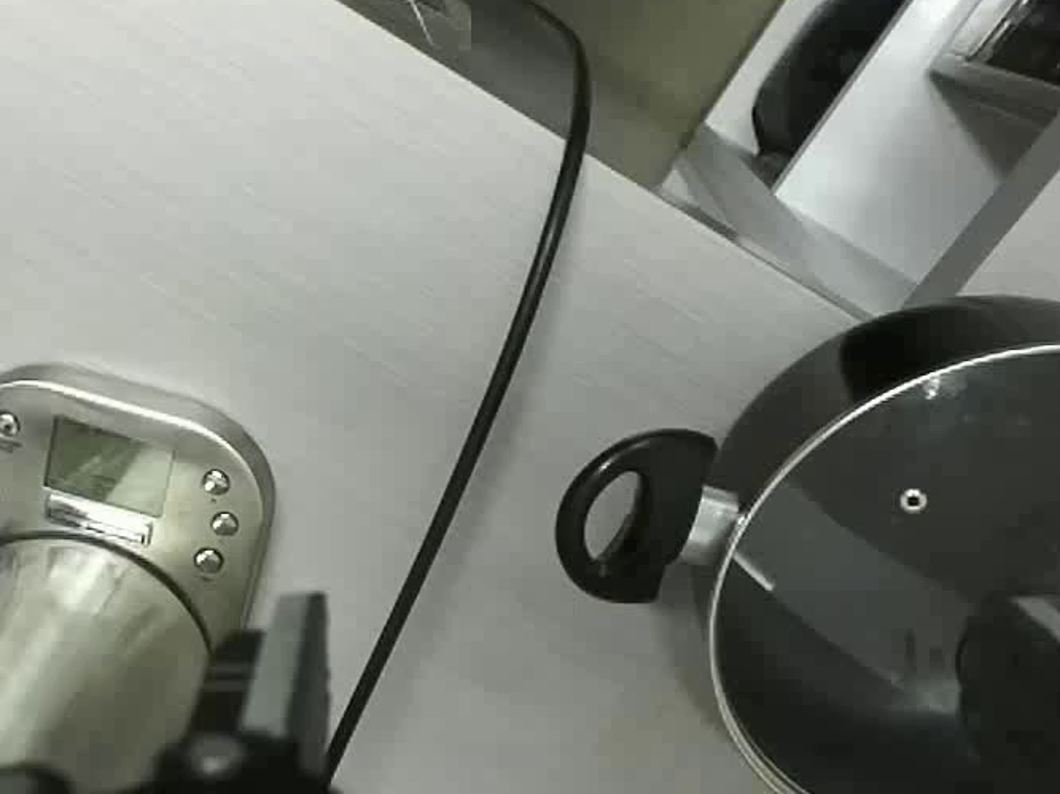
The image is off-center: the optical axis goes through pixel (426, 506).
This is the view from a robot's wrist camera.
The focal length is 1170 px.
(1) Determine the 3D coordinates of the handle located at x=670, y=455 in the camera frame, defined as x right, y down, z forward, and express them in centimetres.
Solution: (10.0, -2.1, 47.5)
